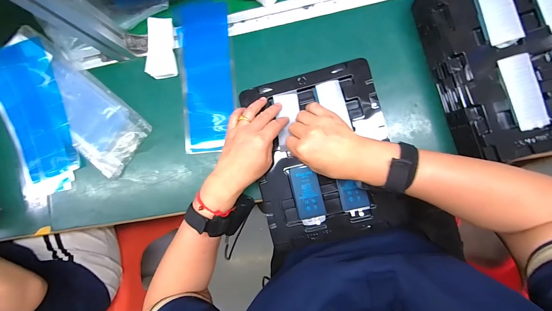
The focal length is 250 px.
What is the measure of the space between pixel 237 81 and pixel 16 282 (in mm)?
506

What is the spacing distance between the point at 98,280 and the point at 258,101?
60.5 centimetres

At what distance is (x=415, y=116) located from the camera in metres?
0.41

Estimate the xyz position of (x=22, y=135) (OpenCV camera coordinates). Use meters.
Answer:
(-0.490, -0.039, 0.479)

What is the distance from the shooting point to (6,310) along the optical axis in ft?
1.27

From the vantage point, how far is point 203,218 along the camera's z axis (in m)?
0.34

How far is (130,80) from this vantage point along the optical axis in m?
0.47

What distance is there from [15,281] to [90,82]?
0.36 metres

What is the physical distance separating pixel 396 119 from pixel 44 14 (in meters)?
0.52

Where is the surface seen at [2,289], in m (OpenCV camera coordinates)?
(-0.441, 0.216, 0.399)

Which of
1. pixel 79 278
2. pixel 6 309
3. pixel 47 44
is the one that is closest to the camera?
pixel 6 309

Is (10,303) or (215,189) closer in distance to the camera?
(215,189)

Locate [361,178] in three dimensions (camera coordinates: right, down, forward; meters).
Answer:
(0.110, 0.029, 0.316)

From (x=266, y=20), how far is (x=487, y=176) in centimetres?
40.3

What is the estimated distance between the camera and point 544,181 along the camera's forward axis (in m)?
0.26

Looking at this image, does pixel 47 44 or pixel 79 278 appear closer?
pixel 47 44

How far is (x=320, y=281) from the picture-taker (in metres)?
0.27

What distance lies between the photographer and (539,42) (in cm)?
34.3

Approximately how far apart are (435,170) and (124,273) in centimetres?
83.5

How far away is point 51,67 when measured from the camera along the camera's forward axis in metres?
0.46

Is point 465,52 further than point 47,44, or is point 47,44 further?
point 47,44

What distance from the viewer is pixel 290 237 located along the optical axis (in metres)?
0.40

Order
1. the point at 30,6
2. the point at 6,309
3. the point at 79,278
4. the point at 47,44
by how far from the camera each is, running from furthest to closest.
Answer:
the point at 79,278 > the point at 47,44 > the point at 6,309 > the point at 30,6
